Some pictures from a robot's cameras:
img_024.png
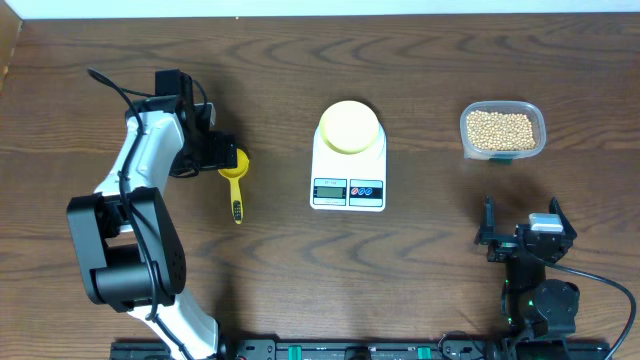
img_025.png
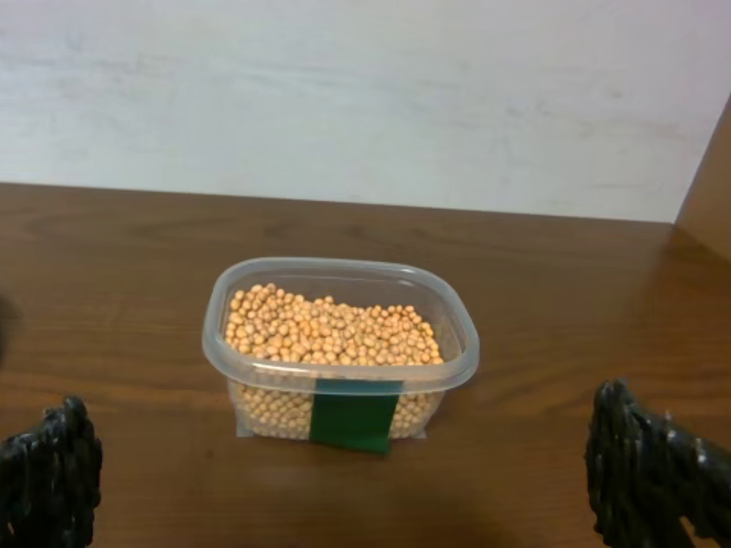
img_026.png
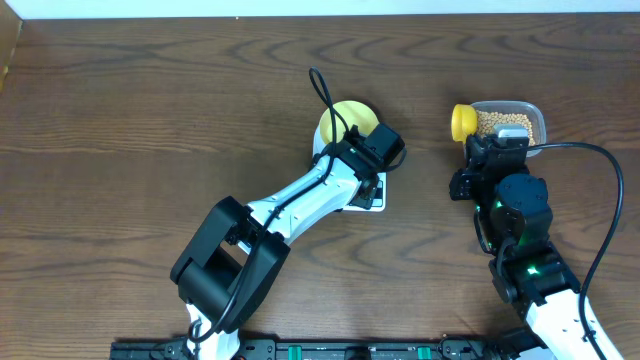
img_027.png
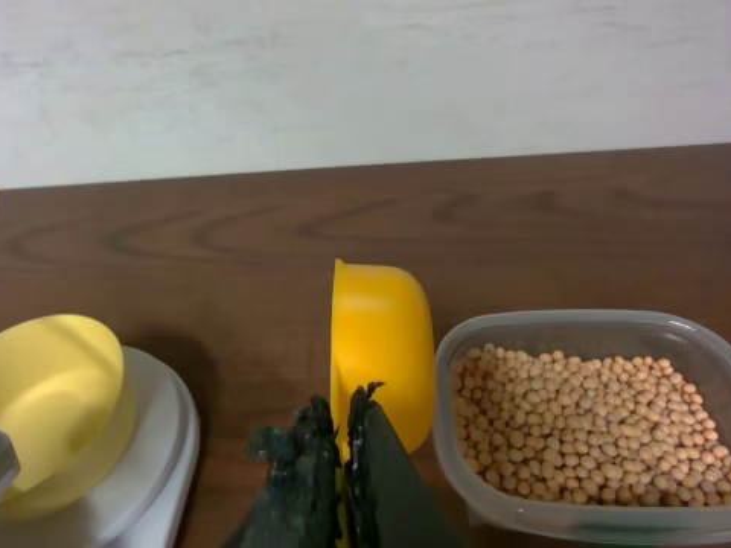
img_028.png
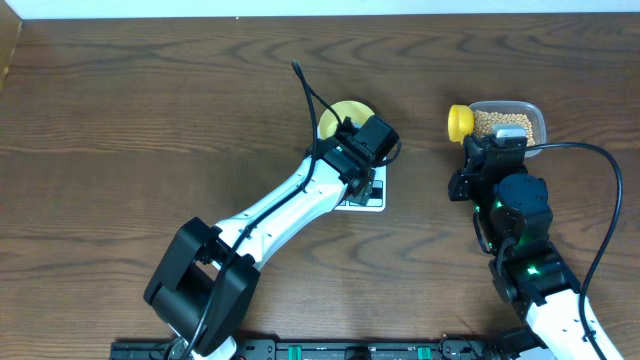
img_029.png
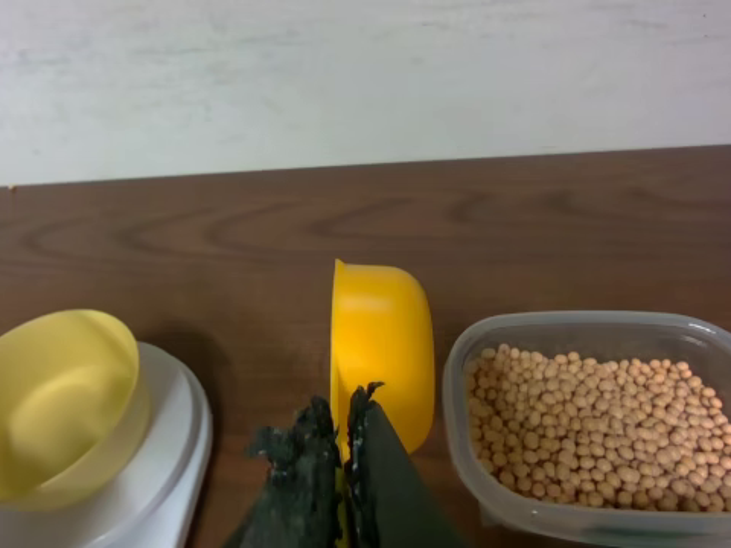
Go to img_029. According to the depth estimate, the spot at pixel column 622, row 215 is 46.7 cm from the camera.
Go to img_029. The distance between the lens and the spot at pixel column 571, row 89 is 49.4 cm.
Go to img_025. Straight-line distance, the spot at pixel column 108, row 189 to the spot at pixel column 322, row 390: 46.1 cm.
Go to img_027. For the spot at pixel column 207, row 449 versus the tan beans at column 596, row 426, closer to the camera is the tan beans at column 596, row 426.
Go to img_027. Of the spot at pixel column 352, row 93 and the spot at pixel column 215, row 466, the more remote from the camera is the spot at pixel column 352, row 93.
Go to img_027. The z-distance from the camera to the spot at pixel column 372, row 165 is 55.0 cm.
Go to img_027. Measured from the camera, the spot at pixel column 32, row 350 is 29.7 cm away.
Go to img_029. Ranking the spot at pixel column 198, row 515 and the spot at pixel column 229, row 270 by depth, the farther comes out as the spot at pixel column 229, row 270.
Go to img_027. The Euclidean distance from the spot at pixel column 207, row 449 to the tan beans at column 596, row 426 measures 23.4 cm.
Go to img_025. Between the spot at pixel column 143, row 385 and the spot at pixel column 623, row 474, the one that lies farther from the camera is the spot at pixel column 143, row 385.
